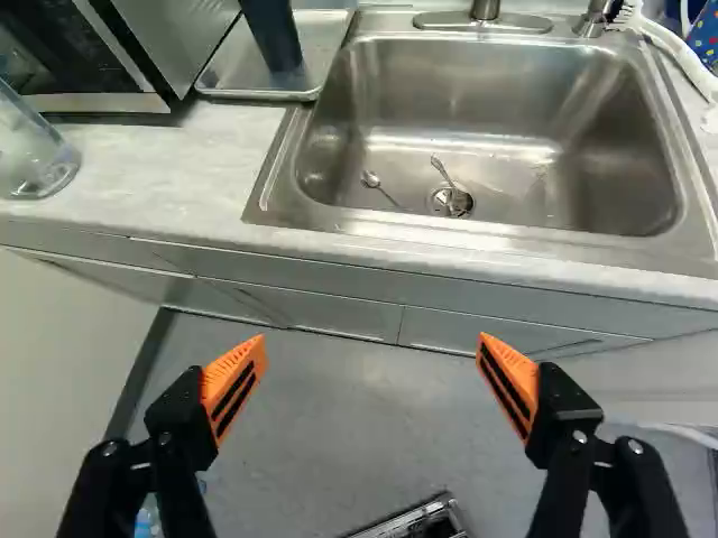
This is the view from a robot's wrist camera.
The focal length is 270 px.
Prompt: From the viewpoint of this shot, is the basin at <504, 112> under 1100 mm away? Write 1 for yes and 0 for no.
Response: 1

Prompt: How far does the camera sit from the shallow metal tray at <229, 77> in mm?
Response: 469 mm

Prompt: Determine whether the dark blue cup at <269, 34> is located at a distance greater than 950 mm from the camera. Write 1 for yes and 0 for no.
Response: 0

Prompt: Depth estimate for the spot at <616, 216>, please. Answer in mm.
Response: 447 mm

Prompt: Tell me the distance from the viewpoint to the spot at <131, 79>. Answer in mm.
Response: 380 mm

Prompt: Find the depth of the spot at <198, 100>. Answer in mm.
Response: 482 mm

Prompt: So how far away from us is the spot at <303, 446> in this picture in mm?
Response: 1036 mm

